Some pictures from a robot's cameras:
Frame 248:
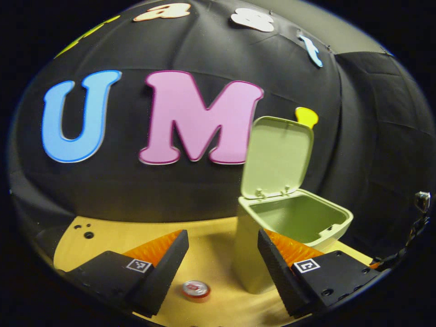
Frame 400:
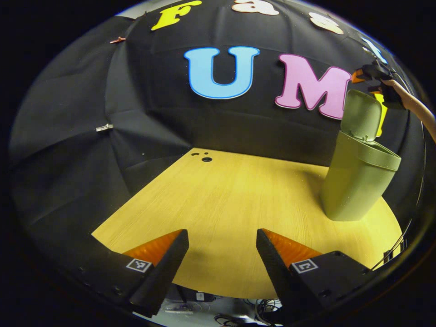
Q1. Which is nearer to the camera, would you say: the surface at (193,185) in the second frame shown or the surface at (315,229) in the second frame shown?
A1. the surface at (315,229) in the second frame shown

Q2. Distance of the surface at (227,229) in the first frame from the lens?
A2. 565 millimeters

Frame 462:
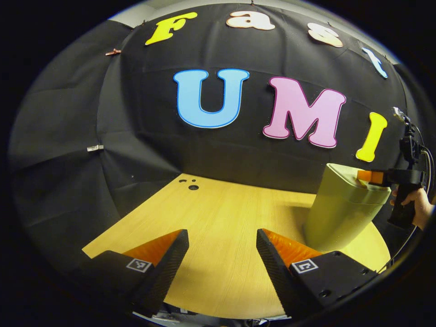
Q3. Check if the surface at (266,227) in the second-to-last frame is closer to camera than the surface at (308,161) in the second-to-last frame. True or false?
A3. true

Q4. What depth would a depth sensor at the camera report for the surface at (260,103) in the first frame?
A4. 412 millimeters

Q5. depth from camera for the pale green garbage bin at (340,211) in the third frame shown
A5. 241 millimeters

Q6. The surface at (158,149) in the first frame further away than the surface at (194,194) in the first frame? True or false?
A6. false

